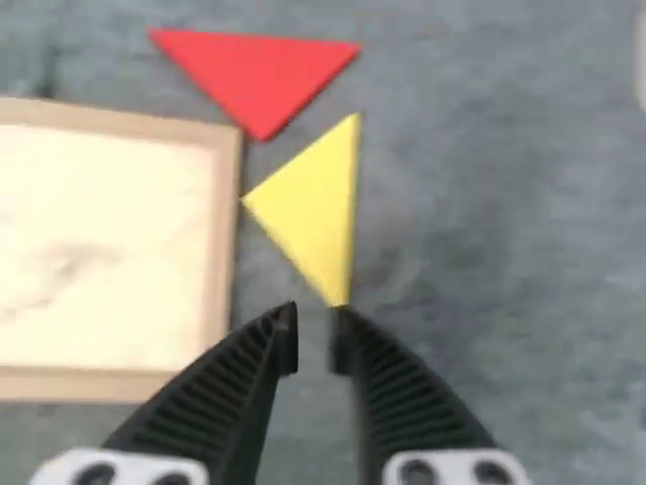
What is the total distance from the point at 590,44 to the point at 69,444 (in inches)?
12.70

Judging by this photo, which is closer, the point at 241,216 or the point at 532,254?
the point at 241,216

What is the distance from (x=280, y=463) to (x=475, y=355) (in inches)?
4.11

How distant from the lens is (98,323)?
19.0 centimetres

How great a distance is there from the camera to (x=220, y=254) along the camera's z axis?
7.95 inches

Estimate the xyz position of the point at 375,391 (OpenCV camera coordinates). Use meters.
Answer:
(0.009, 0.031, 0.094)

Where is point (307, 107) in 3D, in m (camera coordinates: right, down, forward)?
(-0.012, -0.065, 0.218)

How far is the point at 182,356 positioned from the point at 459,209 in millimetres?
147

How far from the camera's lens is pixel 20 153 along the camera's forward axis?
18.8 centimetres

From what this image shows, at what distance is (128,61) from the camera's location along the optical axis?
20.3 centimetres

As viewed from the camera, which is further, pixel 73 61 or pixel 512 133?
pixel 512 133

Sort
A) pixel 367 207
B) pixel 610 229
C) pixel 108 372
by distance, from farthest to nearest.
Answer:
pixel 610 229, pixel 367 207, pixel 108 372

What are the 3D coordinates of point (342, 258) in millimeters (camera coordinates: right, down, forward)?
(4, 7, 209)

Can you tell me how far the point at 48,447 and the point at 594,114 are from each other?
30.6 cm

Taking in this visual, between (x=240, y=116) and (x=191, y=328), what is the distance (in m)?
0.096

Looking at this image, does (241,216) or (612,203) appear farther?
(612,203)

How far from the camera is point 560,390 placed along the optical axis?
0.753 ft

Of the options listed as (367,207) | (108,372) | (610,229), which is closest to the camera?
(108,372)

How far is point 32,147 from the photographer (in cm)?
19.0

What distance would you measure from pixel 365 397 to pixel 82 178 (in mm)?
161

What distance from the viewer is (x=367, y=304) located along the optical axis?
21.4cm

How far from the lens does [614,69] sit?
253mm

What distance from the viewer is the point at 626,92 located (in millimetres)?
254
